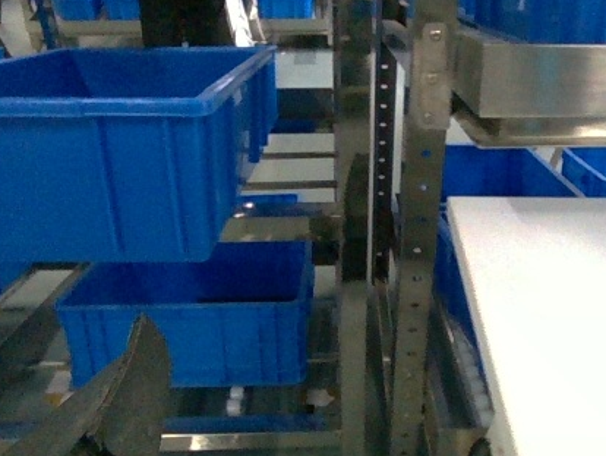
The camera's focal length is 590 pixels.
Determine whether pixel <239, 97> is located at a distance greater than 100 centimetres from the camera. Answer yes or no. no
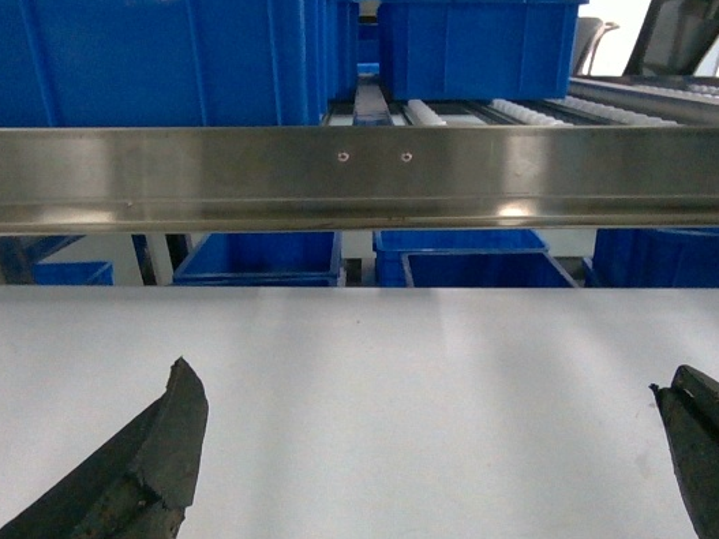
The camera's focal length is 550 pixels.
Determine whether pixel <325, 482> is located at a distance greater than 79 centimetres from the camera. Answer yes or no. no
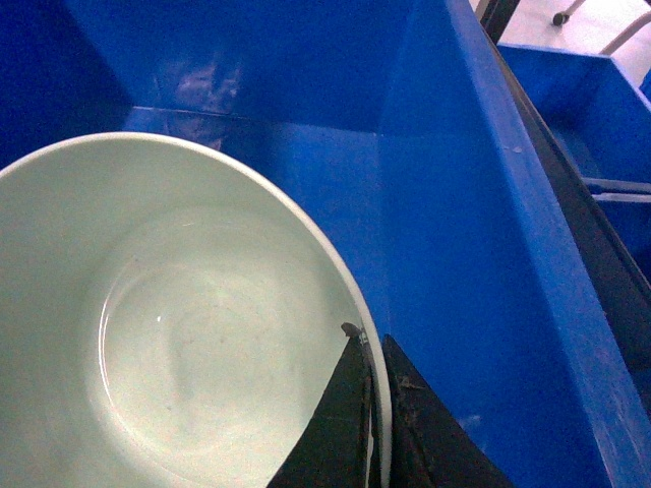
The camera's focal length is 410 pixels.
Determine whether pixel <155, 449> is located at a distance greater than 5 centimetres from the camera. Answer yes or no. yes
